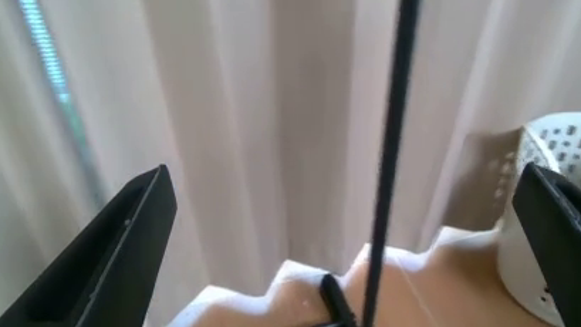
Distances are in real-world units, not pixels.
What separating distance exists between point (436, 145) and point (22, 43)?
2.203ft

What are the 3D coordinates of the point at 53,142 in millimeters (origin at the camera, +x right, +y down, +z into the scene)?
(-307, -26, 621)

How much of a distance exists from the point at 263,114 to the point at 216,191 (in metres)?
0.153

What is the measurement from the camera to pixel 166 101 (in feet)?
2.330

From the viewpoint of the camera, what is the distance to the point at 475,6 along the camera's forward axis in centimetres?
71.0

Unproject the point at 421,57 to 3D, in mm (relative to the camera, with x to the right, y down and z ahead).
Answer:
(218, -177, 786)

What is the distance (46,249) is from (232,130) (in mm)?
400

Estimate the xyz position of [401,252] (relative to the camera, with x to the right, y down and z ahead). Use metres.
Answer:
(0.261, 0.209, 1.080)

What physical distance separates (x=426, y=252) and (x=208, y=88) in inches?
27.26

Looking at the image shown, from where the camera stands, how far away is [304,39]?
0.704 meters

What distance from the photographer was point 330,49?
696mm

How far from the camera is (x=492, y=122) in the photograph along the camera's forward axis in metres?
0.927

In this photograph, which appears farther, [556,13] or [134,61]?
[556,13]

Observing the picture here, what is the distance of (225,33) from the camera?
2.041 feet

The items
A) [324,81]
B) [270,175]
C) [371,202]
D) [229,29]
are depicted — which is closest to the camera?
[229,29]

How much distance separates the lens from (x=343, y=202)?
871 mm

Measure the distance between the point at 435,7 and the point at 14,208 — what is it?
28.67 inches

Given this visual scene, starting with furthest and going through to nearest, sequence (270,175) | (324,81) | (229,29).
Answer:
1. (270,175)
2. (324,81)
3. (229,29)

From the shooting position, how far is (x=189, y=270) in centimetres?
91.5

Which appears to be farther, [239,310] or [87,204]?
[239,310]

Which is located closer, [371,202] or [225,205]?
[225,205]

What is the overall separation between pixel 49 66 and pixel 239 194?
0.335 meters

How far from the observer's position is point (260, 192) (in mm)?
824
